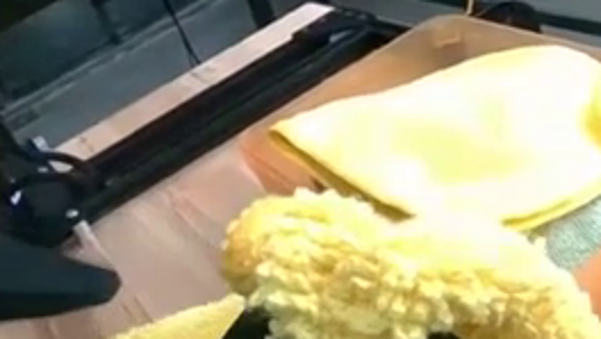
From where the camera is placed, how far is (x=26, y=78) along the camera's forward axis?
3.317 metres

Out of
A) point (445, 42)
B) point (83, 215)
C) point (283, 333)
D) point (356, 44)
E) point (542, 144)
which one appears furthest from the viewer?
point (356, 44)

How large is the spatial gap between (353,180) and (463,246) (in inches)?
11.21

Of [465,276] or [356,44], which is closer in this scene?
[465,276]

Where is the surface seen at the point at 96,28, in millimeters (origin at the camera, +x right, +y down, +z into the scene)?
(-955, -659, 3410)

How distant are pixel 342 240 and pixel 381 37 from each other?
22.98 inches

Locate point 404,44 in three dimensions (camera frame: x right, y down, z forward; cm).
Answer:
(7.2, -8.8, 52.8)

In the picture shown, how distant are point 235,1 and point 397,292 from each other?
11.476 ft

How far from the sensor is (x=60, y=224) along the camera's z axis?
56.7cm

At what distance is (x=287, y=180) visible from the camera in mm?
450

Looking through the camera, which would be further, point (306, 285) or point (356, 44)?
point (356, 44)

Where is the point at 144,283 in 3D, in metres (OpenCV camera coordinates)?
(-0.105, 0.077, 0.492)

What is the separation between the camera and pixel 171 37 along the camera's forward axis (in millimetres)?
3412

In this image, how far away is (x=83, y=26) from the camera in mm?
3384

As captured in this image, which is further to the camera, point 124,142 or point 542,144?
point 124,142

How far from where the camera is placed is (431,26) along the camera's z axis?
525 millimetres

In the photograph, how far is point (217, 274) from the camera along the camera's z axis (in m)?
0.474

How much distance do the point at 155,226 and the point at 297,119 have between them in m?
0.161

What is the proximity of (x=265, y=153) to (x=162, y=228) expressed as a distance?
0.122 m

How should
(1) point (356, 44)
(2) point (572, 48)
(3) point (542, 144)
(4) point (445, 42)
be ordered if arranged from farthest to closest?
(1) point (356, 44)
(4) point (445, 42)
(2) point (572, 48)
(3) point (542, 144)

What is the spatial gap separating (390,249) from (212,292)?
0.383 meters

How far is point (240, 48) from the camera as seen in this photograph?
75.0 cm

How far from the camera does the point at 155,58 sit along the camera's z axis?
10.708 feet
